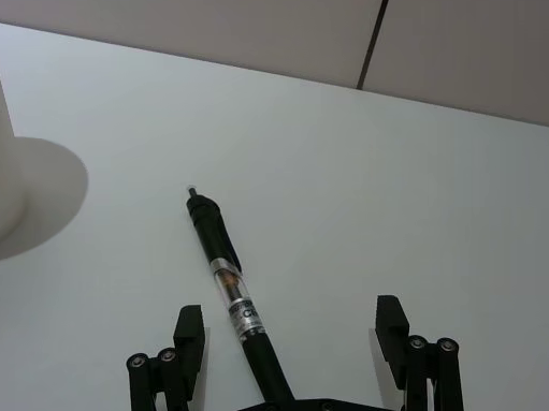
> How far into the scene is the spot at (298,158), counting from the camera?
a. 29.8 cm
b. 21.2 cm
a.
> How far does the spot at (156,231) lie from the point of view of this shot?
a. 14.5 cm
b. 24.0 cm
b.
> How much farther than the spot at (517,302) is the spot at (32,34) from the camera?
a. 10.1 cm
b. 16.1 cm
a.
